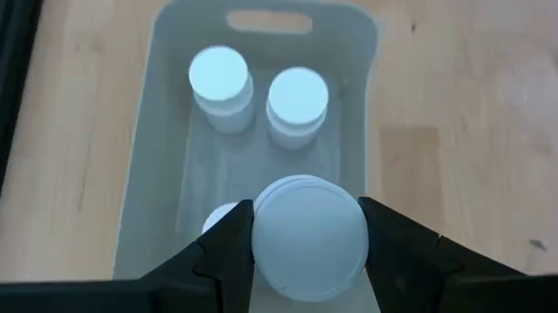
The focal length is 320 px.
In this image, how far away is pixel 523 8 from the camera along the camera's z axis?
0.276 metres

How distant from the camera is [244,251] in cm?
8.2

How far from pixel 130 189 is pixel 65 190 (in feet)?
0.387

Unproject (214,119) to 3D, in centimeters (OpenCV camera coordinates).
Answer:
(-4.3, -2.5, 21.1)

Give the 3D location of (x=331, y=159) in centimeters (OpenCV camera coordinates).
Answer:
(4.0, 0.3, 24.5)

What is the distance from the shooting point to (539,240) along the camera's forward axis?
0.237m

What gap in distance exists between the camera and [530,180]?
0.246 metres

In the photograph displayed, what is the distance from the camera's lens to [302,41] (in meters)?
0.226

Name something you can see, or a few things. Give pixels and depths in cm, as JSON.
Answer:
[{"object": "pill bottle", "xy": [308, 235], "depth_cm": 9.1}]

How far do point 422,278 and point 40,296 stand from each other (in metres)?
0.065

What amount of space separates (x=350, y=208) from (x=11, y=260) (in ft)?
0.865

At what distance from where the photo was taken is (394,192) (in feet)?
0.794

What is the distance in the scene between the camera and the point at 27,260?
0.228 meters

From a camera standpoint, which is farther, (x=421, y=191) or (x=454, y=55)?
(x=454, y=55)

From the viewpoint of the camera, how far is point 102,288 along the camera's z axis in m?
0.034

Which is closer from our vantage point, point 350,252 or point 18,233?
point 350,252

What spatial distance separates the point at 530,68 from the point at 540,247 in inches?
5.74

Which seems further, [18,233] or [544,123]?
[544,123]
